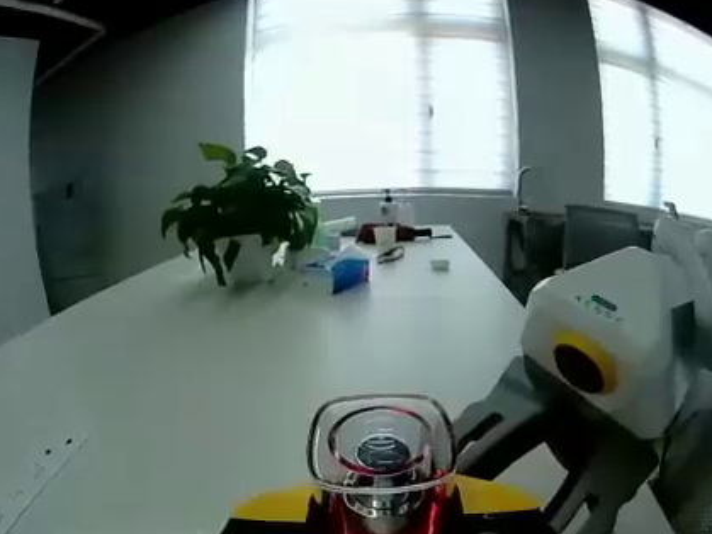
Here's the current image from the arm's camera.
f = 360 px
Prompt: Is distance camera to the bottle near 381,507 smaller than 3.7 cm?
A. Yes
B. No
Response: B. No

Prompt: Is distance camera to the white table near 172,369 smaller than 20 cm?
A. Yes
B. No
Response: B. No

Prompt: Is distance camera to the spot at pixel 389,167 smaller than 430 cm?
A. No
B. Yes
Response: B. Yes

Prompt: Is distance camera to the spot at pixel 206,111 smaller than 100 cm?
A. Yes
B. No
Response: B. No

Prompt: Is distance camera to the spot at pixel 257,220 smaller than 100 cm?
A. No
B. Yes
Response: B. Yes

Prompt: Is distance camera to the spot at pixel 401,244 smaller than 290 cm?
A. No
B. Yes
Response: B. Yes

